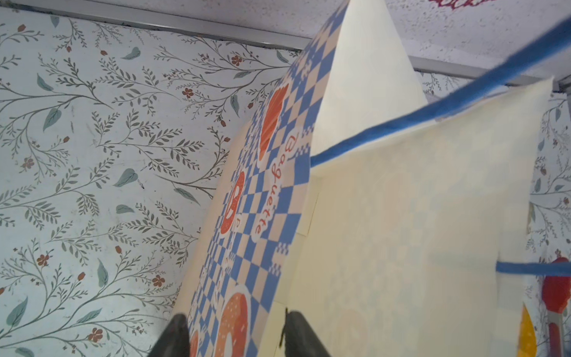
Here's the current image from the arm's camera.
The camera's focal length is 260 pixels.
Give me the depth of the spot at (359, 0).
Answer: 133 millimetres.
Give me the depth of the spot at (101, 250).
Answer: 290 millimetres.
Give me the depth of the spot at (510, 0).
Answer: 468 millimetres.
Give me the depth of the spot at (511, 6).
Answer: 481 millimetres.
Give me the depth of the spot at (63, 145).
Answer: 289 millimetres.
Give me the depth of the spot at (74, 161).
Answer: 291 millimetres.
